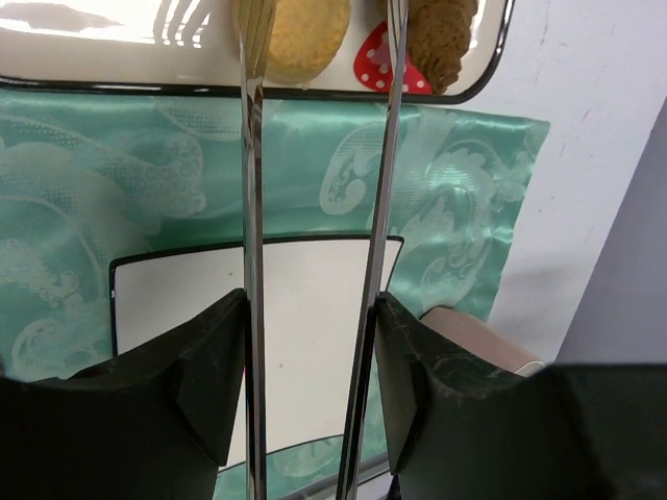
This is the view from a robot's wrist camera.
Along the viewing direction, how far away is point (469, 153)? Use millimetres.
about 358 mm

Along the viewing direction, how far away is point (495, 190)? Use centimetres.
about 39.8 cm

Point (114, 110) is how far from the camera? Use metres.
about 0.207 m

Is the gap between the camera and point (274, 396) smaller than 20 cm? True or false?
false

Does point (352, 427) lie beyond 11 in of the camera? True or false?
false

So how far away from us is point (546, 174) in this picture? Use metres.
about 0.440 m

